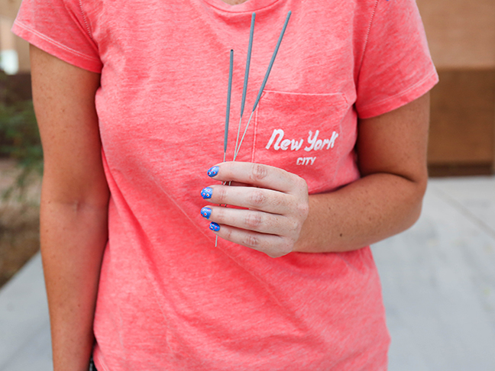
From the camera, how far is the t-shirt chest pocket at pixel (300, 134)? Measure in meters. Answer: 0.733
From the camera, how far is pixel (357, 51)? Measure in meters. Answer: 0.764
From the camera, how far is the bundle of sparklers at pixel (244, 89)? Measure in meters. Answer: 0.706
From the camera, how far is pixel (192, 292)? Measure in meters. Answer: 0.764
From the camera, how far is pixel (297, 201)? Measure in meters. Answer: 0.674
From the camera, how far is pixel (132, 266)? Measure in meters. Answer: 0.788
